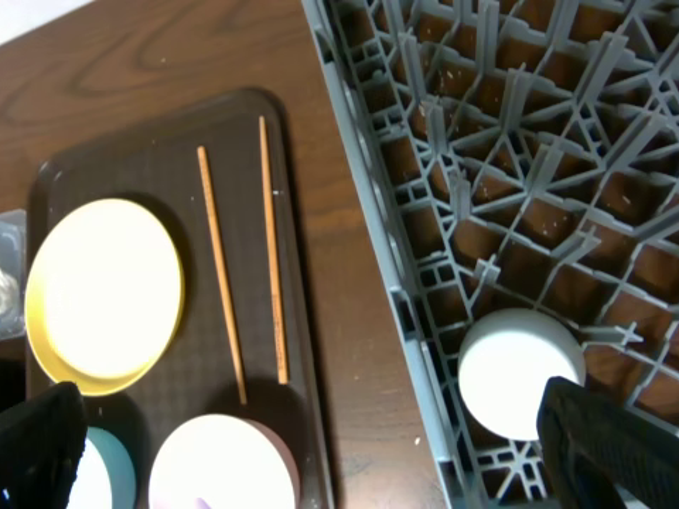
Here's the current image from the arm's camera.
how much farther is the surface at (10, 395) compared to the surface at (587, 477)
Use centimetres. Round it. 34cm.
Is the surface at (135, 38) nearer to the camera than the surface at (478, 371), or the other way round? The surface at (478, 371), it seems.
What distance separates the surface at (587, 477) from the surface at (10, 395) in centimetres? Round it. 52cm or so.
distance camera the surface at (648, 372)
Use centimetres. Round it. The depth is 31cm.
How far is the surface at (302, 424) from me, looking through this camera in centimetres? Round it. Somewhere near 37cm.
What is the depth value of the surface at (532, 187) in centimetres? Round it. I'd estimate 33cm.
